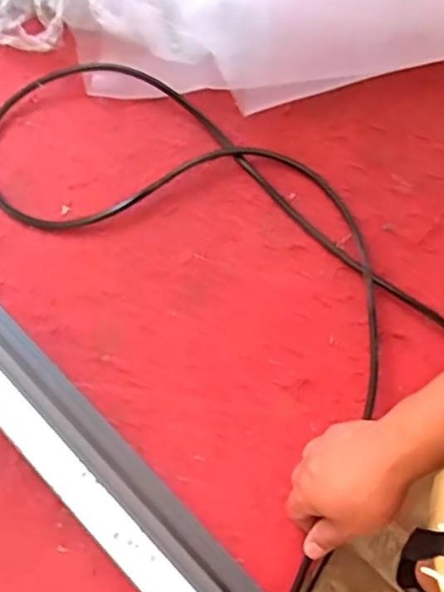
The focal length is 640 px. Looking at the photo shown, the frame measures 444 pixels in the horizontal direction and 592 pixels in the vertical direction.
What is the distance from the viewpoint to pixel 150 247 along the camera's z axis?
0.739 m

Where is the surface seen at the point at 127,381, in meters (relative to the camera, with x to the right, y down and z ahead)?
(-0.097, 0.089, 0.675)

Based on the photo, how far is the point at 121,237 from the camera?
749mm

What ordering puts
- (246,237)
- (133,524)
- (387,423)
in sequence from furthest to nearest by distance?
1. (246,237)
2. (133,524)
3. (387,423)

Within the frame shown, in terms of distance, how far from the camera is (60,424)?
0.607 meters

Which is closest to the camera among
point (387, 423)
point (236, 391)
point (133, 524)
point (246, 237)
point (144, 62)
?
point (387, 423)

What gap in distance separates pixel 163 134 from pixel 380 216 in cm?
28.9

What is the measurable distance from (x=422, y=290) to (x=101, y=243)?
36.9cm

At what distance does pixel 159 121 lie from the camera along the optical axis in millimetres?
812

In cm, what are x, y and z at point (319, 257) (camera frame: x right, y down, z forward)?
(11.1, -4.4, 72.0)

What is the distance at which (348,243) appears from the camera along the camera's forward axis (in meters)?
0.721

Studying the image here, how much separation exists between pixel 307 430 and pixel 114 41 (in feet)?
1.814

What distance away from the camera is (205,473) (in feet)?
2.078

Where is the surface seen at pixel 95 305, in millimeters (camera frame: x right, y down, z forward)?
(-137, 10, 712)

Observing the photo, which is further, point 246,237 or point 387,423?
point 246,237

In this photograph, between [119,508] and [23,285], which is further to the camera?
[23,285]

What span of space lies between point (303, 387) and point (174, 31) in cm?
49.8

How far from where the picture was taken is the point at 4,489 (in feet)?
2.090

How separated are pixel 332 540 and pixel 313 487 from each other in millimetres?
52

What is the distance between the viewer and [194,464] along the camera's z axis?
63.7cm

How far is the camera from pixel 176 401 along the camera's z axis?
665 mm

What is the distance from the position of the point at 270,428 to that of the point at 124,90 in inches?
18.34
